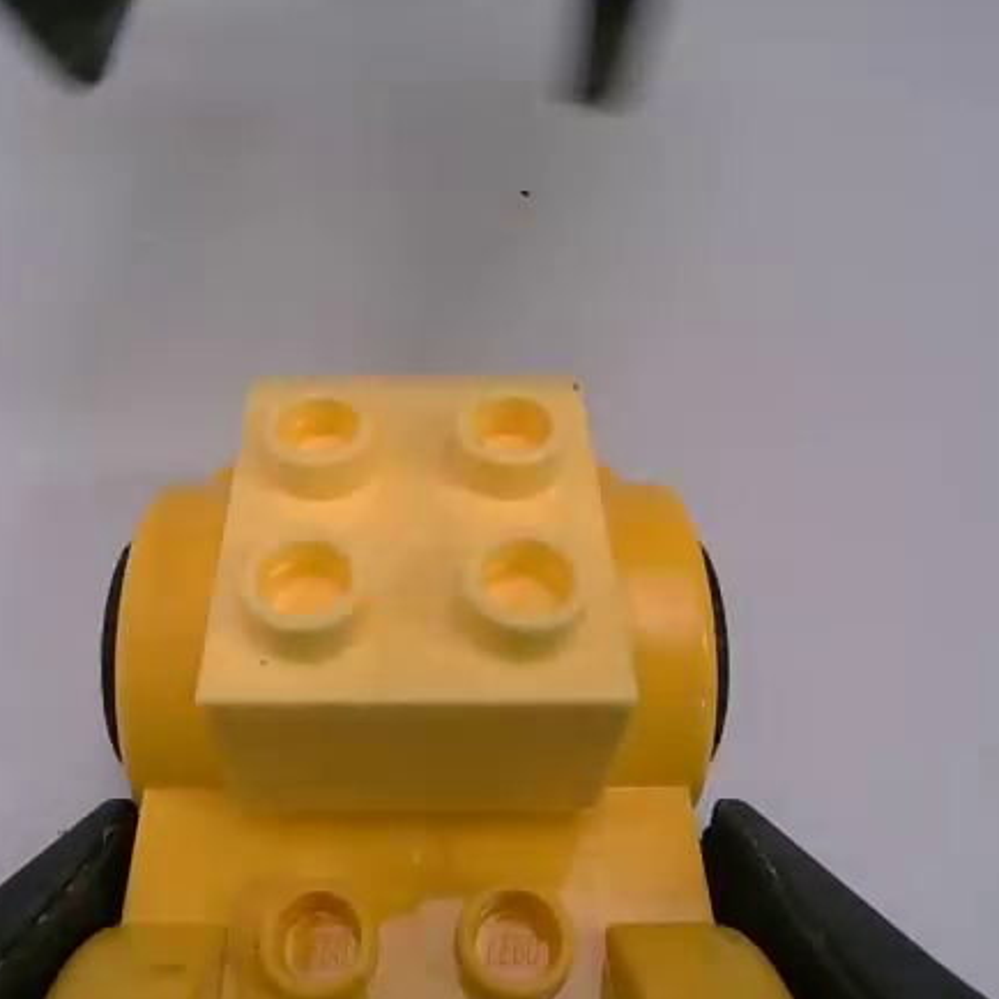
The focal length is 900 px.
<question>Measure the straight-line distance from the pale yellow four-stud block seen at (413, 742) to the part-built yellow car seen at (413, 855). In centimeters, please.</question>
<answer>around 1.6 centimeters</answer>
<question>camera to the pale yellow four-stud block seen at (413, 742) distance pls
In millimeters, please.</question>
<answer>around 69 millimeters</answer>
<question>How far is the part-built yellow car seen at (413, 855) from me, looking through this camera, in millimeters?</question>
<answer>around 79 millimeters</answer>
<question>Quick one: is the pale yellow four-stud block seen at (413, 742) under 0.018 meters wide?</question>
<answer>no</answer>
